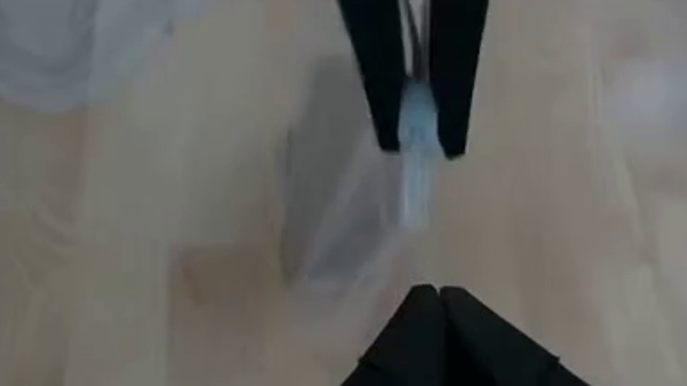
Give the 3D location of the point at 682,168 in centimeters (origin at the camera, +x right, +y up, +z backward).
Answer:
(21.1, 1.5, -34.5)

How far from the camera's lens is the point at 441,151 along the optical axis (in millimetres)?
121

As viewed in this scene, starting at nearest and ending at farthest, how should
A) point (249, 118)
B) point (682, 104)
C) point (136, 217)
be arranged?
point (136, 217) < point (249, 118) < point (682, 104)

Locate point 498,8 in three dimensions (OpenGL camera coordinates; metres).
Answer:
(0.101, 0.120, -0.372)

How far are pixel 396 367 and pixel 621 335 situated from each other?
0.27m

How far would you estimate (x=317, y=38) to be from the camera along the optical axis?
1.119ft

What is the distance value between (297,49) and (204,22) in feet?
0.17

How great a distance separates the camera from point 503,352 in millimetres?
73

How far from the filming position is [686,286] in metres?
0.31

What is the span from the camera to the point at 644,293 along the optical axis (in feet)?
1.01

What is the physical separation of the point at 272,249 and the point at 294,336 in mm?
44

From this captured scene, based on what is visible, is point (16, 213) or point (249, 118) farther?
point (249, 118)

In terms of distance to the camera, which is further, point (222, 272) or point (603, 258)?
point (603, 258)

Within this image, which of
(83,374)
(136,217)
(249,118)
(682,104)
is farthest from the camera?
(682,104)

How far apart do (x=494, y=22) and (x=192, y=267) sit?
23.8 cm

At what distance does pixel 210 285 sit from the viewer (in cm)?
27.7

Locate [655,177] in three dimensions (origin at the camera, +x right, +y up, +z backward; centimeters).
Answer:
(19.0, 0.9, -34.0)

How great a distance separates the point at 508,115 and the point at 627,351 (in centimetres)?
14.8

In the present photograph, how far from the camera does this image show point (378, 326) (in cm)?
28.1

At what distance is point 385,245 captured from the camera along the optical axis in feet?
0.98

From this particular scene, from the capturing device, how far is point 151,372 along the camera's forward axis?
258 millimetres

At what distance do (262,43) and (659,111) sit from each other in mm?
252
